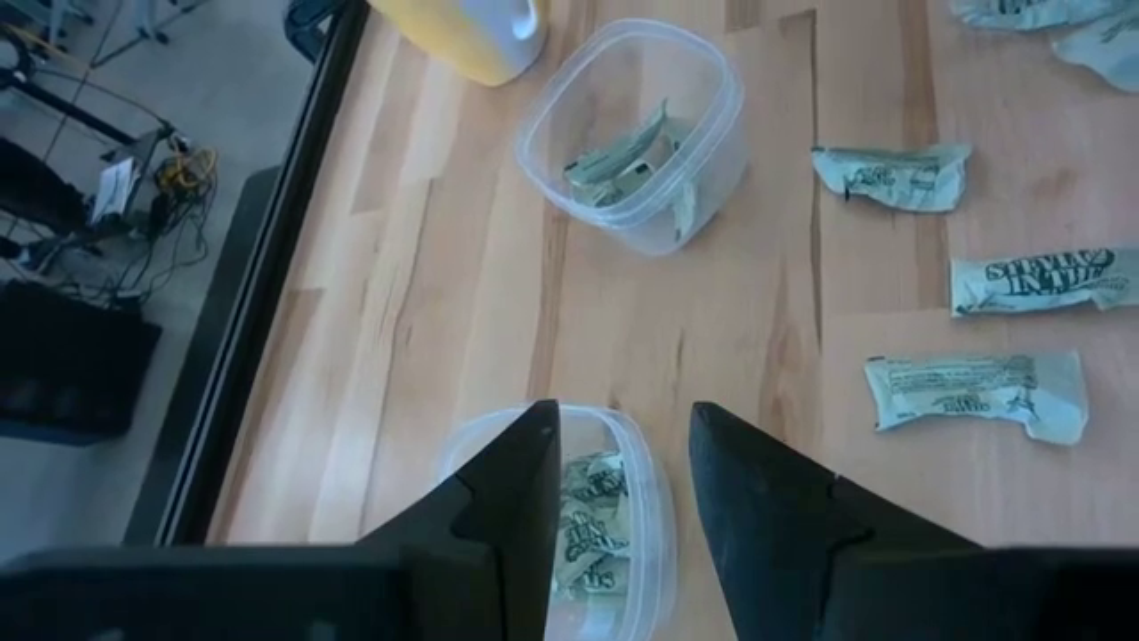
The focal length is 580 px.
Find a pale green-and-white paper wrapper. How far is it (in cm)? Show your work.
Pixel: (1034, 283)
Edges: (1043, 255), (1046, 308)
Size in the image = √((1046 − 1043)² + (308 − 255)²) = 53 px
Real size ≈ 1.7 cm
Depth = focal length × real size ÷ size in the image = 580 × 1.7 ÷ 53 = 18.6 cm
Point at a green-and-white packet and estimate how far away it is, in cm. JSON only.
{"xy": [1022, 389], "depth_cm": 17.4}
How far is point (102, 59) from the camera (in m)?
3.71
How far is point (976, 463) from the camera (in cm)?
18.0
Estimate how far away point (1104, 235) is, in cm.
18.3
